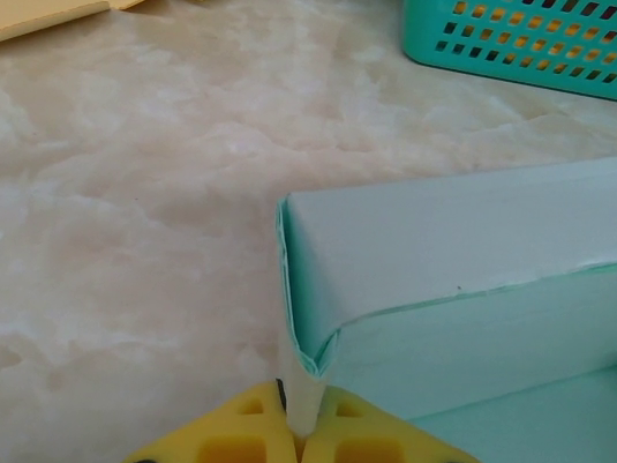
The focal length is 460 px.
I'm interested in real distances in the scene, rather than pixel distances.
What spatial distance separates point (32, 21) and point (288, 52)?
0.144 meters

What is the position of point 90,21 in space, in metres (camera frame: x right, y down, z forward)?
(-0.135, -0.130, 0.280)

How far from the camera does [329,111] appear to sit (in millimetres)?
260

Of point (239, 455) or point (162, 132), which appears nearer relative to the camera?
point (239, 455)

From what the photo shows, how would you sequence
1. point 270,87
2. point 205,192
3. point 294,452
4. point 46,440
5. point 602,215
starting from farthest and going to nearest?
point 270,87 → point 205,192 → point 46,440 → point 602,215 → point 294,452

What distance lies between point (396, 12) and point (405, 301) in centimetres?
31.1

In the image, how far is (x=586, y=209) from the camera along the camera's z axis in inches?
3.97

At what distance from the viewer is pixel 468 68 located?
0.291 metres

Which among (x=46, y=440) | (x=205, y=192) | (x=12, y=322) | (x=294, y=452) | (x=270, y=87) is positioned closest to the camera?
(x=294, y=452)

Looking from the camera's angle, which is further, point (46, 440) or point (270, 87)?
point (270, 87)

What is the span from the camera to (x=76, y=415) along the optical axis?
151 mm

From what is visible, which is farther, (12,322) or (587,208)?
(12,322)

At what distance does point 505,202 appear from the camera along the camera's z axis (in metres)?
0.099

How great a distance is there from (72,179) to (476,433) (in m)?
0.201

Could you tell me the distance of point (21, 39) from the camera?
0.858 ft

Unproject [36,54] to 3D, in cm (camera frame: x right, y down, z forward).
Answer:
(-15.5, -10.1, 25.6)

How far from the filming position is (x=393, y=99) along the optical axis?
0.899 feet

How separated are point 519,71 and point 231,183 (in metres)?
0.197

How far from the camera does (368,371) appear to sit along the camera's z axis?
0.419ft

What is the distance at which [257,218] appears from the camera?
0.209 meters

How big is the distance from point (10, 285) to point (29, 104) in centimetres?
10.9

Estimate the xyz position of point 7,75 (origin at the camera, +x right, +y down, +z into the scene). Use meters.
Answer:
(-0.163, -0.085, 0.243)

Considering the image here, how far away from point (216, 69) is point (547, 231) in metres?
0.224
